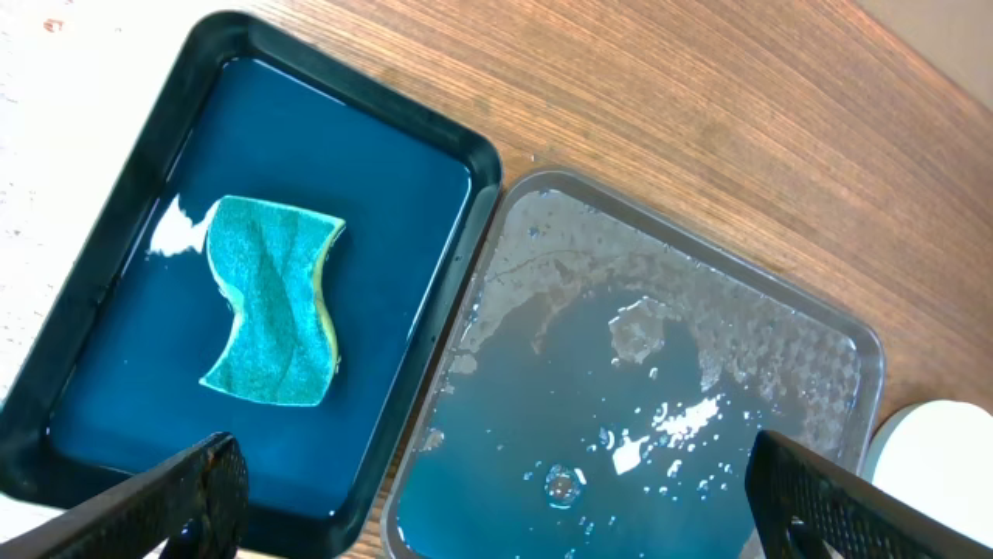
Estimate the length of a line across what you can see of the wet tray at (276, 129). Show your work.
Real size ~ 19.1 cm
Edge pixels: (91, 236), (413, 397)
Size in the image = sqrt((413 - 91)**2 + (397 - 236)**2) = 360 px
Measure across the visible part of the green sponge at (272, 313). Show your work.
Real size ~ 11.1 cm
Edge pixels: (268, 403), (277, 204)
Size in the image = sqrt((277 - 268)**2 + (403 - 204)**2) = 199 px
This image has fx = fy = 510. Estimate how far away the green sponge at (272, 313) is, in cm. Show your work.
Distance = focal length * real size / size in the image = 510 * 11.1 / 199 = 28.4 cm
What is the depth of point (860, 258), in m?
0.47
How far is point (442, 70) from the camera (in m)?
0.34
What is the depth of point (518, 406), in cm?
35.9
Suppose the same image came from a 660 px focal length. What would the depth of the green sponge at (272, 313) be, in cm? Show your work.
Distance = focal length * real size / size in the image = 660 * 11.1 / 199 = 36.8 cm
